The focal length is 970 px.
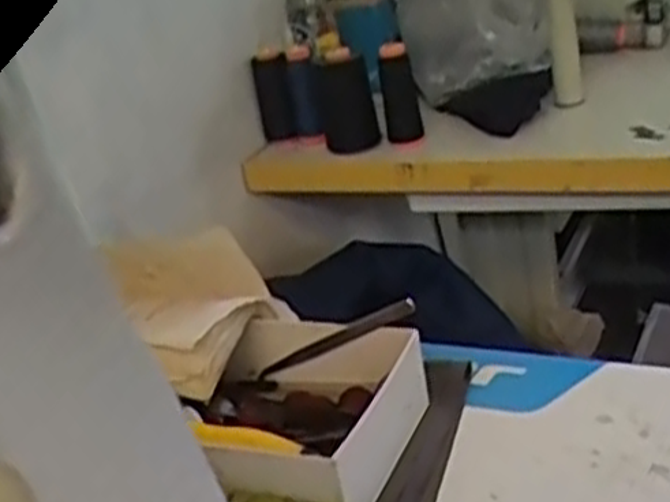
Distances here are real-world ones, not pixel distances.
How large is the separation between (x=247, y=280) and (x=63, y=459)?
0.574 m

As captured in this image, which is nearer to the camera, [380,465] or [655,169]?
[380,465]

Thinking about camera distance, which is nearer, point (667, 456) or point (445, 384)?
point (667, 456)

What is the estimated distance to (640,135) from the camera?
96.6cm

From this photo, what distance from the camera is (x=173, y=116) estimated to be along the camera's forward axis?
1.010 metres

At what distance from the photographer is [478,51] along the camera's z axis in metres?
1.026

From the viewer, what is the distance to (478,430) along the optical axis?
59.1 centimetres

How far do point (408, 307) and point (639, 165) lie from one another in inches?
15.44

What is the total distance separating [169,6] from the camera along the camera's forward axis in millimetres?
961

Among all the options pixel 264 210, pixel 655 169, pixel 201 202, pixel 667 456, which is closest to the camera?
pixel 667 456

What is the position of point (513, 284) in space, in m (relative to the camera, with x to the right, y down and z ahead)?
(0.235, 0.044, 1.269)

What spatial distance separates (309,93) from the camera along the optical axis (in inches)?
42.57

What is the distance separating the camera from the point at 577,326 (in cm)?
121.6

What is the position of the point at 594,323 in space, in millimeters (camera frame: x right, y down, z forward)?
(324, 91, 1202)

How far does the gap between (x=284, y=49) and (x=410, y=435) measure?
2.070 ft

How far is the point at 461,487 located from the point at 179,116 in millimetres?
588

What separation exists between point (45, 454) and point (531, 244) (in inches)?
48.84

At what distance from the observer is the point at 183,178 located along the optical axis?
3.366 feet

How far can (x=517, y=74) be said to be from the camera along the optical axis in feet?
3.478

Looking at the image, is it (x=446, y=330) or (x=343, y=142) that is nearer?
(x=343, y=142)

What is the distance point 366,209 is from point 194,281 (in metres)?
0.615

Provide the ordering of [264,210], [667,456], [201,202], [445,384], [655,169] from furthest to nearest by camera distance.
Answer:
[264,210], [201,202], [655,169], [445,384], [667,456]

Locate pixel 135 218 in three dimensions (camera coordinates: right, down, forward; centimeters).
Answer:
(-19.5, -3.1, 95.9)
